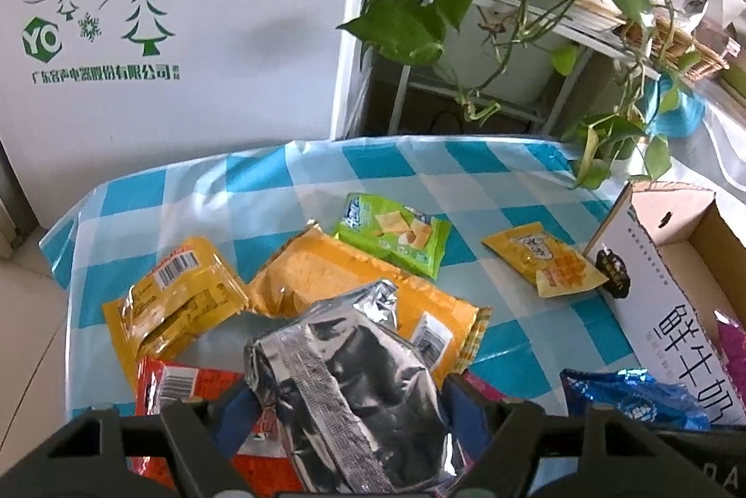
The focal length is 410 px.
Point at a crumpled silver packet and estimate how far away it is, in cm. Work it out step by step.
Position in the image: (354, 398)
Opposite edges: (284, 448), (428, 369)
Size in the image = sqrt((428 - 284)^2 + (448 - 369)^2) = 164 px
True size: about 5.1 cm
Depth = focal length * true size / size in the image = 410 * 5.1 / 164 = 12.8 cm
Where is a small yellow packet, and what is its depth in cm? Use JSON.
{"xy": [547, 257], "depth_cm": 28.3}
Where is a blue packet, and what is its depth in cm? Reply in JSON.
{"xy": [629, 401], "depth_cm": 14.2}
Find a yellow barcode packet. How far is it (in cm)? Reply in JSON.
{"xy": [177, 298], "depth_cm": 20.5}
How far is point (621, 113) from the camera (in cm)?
34.6
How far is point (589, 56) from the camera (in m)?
0.437
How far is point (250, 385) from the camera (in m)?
0.126
